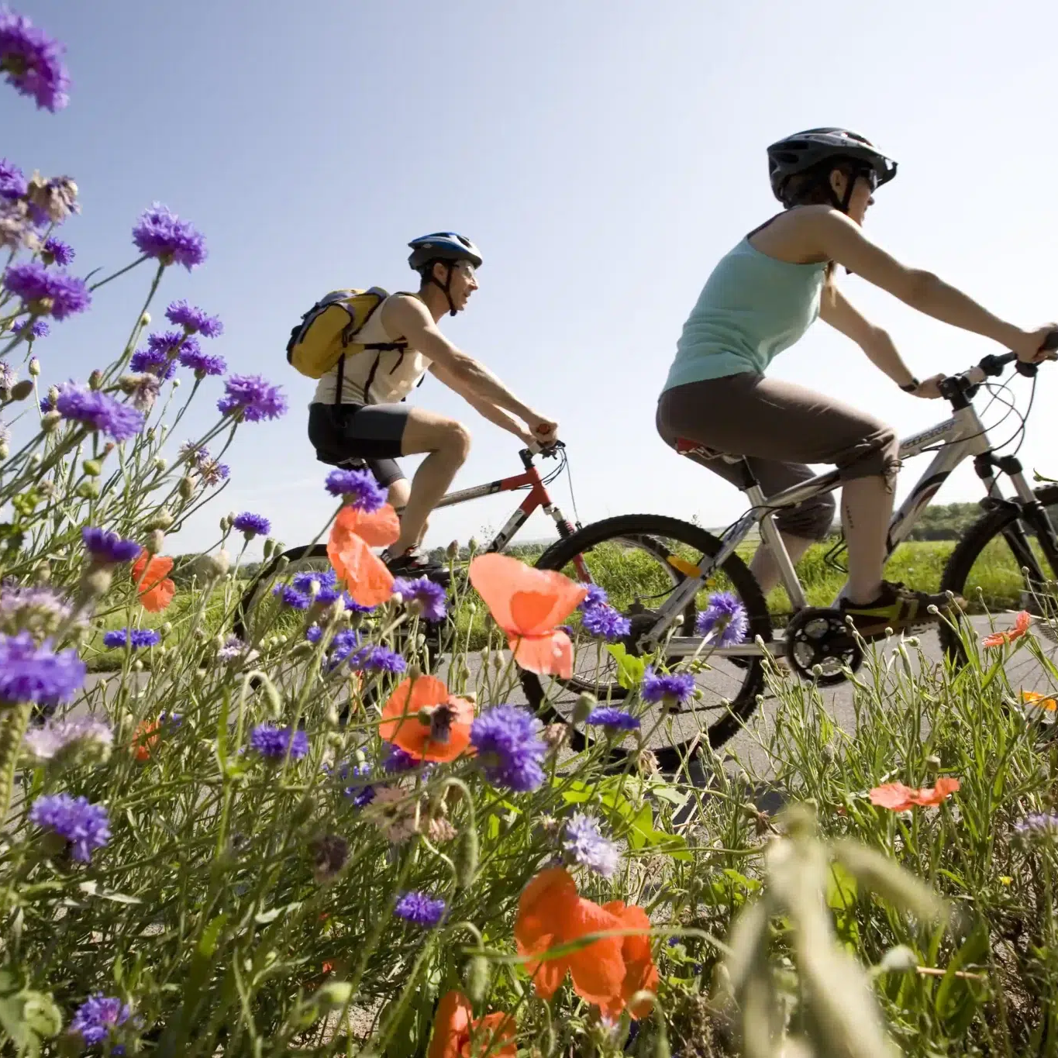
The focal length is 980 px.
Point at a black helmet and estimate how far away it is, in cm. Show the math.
Pixel: (820, 154)
Endpoints: (770, 159), (894, 162)
Span in the image = sqrt((894 - 770)^2 + (162 - 159)^2) = 124 px
Physical span ≈ 29.7 cm
Depth = focal length * physical span / span in the image = 980 * 29.7 / 124 = 234.7 cm
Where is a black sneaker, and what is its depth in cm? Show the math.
Pixel: (898, 611)
Endpoints: (846, 616), (959, 600)
Span in the image = sqrt((959 - 846)^2 + (616 - 600)^2) = 114 px
Physical span ≈ 25.9 cm
Depth = focal length * physical span / span in the image = 980 * 25.9 / 114 = 222.6 cm
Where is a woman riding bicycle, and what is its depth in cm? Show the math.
Pixel: (788, 410)
Endpoints: (803, 133), (859, 633)
Span in the image = sqrt((859 - 803)^2 + (633 - 133)^2) = 503 px
Physical span ≈ 114.7 cm
Depth = focal length * physical span / span in the image = 980 * 114.7 / 503 = 223.5 cm
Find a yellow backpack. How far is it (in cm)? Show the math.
Pixel: (334, 330)
Endpoints: (290, 363), (387, 291)
Span in the image = sqrt((387 - 290)^2 + (363 - 291)^2) = 121 px
Physical span ≈ 34.2 cm
Depth = focal length * physical span / span in the image = 980 * 34.2 / 121 = 277.0 cm
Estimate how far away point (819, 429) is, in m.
2.178
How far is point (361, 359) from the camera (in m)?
2.793
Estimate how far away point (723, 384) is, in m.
2.222
